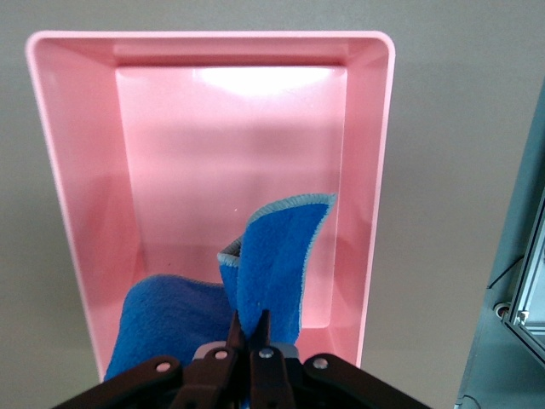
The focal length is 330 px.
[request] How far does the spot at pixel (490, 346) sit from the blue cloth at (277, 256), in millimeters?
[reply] Around 1552 millimeters.
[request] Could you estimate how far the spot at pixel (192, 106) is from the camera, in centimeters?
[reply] I'd estimate 32.2 centimeters.
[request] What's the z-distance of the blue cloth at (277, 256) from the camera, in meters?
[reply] I'd estimate 0.153 meters.
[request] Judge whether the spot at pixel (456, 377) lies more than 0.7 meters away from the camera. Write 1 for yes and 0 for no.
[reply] 0
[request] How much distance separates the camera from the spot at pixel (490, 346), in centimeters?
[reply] The depth is 131.7 centimeters.
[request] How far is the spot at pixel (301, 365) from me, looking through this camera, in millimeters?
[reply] 115 millimeters from the camera.
